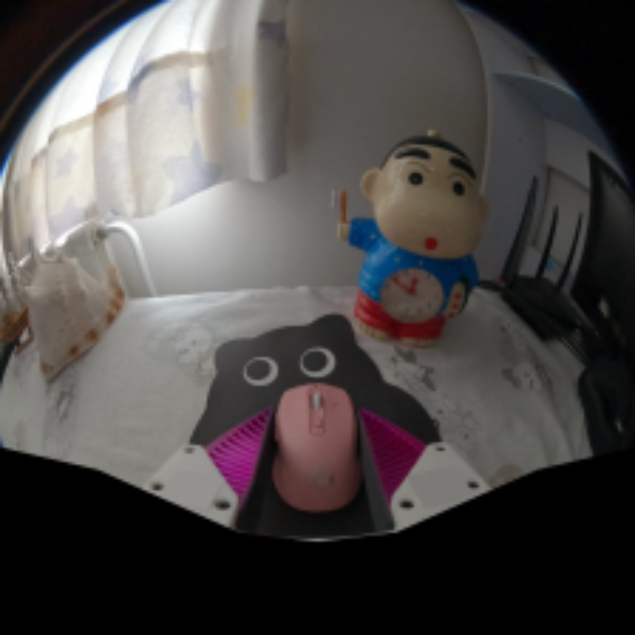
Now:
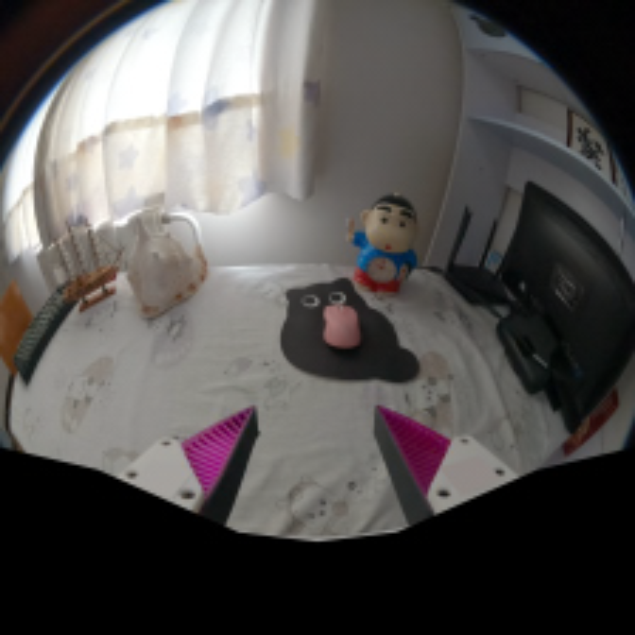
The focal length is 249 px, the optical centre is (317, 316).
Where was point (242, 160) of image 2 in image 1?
[170, 132]
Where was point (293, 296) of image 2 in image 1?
[227, 359]
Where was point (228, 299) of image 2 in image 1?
[126, 359]
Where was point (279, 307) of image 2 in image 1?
[198, 384]
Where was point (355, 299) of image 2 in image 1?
[356, 363]
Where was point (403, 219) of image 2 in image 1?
[459, 177]
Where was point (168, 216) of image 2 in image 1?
[104, 230]
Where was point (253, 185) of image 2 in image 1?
[194, 169]
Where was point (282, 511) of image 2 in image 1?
out of view
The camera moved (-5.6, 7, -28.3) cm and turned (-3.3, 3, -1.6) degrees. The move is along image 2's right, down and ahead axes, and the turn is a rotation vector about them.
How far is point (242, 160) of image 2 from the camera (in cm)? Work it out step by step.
In image 1: (170, 132)
Lens distortion: too large to triangulate
Estimated depth ≈ 51.2 cm
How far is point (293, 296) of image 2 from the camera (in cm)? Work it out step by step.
In image 1: (227, 359)
Lens distortion: small
With the camera's turn undone = (227, 359) rotated by (3.3, -3, 1.6) degrees = (212, 342)
Parallax in x = 212 - 293 = -81 px
Pixels from centre = 212 - 317 = -105 px
Depth = (focal length × move right - pixels from centre × move ahead) / parallax = (249 × (-5.6) - (-105) × (-28.3)) / (-81) = (-1394.4 - 2971.5) / (-81) = -4365.9 / (-81) = 53.9 cm
